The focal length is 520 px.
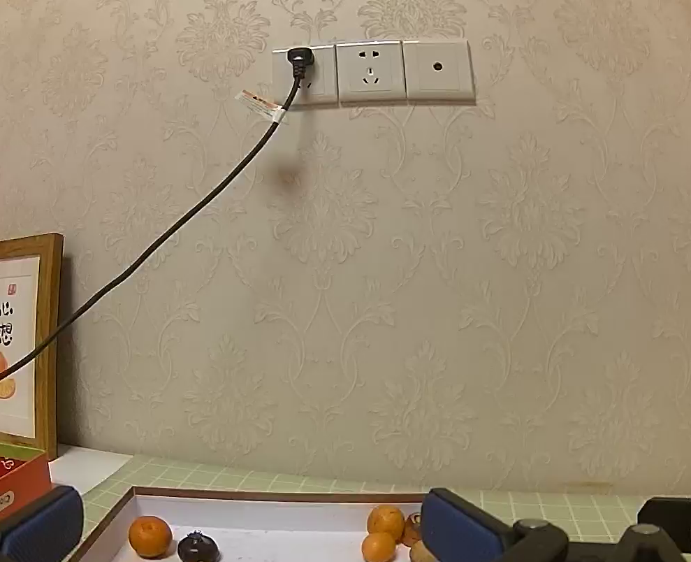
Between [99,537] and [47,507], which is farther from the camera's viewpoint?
[99,537]

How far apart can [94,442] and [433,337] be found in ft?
1.84

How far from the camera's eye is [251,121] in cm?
69.2

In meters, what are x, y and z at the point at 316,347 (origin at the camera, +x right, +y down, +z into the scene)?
(-0.039, 0.088, 0.686)

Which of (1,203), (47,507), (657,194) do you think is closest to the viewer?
(47,507)

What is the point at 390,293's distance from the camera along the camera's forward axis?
668 mm

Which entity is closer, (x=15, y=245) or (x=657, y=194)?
(x=657, y=194)

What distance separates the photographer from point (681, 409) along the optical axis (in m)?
0.60

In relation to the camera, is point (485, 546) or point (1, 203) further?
point (1, 203)

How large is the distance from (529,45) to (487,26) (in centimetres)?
6.1

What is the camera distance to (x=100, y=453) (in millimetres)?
715

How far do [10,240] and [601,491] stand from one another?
0.98 metres

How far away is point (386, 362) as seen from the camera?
671 millimetres

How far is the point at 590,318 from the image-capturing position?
2.043 feet

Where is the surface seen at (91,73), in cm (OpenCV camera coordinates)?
(-39.4, -35.8, 73.6)

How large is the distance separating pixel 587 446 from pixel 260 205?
0.55 meters

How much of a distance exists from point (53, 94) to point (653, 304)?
3.178ft

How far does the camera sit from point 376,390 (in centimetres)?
67.4

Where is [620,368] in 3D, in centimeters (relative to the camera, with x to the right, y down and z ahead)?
(36.9, 9.8, 61.5)

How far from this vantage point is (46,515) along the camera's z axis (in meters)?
0.10

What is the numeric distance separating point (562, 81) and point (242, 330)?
559mm

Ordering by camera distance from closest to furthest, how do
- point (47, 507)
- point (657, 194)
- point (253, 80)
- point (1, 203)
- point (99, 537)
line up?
point (47, 507) < point (99, 537) < point (657, 194) < point (253, 80) < point (1, 203)

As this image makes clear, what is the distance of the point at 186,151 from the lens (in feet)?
2.33
